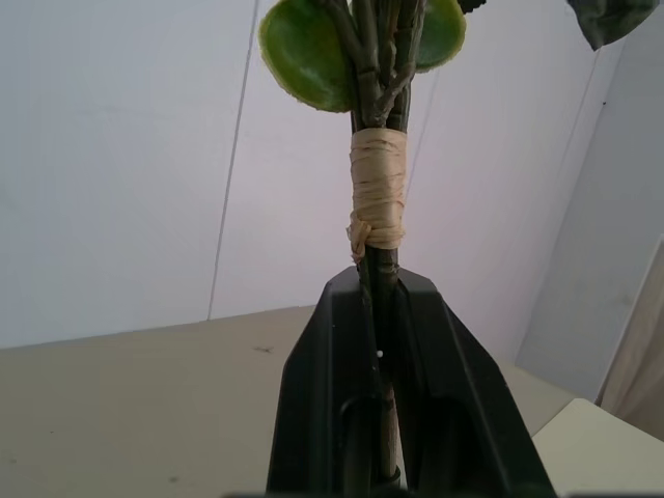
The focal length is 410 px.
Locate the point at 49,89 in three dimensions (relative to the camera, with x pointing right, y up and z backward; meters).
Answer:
(-0.266, 0.152, -0.376)

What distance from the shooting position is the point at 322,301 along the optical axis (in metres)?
0.081

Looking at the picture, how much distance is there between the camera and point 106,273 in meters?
0.464

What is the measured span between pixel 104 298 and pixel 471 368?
0.500 meters

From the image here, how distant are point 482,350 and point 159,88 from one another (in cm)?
47.8

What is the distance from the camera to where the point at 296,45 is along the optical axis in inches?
3.29

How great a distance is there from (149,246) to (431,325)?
485 mm

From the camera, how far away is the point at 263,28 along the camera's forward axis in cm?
8.4

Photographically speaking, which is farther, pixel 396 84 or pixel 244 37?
pixel 244 37

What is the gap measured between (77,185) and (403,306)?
0.446m

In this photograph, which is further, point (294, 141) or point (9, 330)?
point (294, 141)

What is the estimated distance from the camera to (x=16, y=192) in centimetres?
38.3

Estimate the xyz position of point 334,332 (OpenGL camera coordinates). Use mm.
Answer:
(0, -14, -71)

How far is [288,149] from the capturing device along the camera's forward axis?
60.1cm

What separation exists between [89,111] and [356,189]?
1.396 feet

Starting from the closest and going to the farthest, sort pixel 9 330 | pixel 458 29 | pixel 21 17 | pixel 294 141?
pixel 458 29 < pixel 21 17 < pixel 9 330 < pixel 294 141

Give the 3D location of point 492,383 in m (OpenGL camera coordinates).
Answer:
(0.025, -0.021, -0.064)

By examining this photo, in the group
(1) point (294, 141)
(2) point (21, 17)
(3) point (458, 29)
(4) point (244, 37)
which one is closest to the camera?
(3) point (458, 29)

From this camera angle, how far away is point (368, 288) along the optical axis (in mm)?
85

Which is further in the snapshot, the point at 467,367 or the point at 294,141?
the point at 294,141

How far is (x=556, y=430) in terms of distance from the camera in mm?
551

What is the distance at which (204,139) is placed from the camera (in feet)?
1.650

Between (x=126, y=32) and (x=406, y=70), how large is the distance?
1.434ft
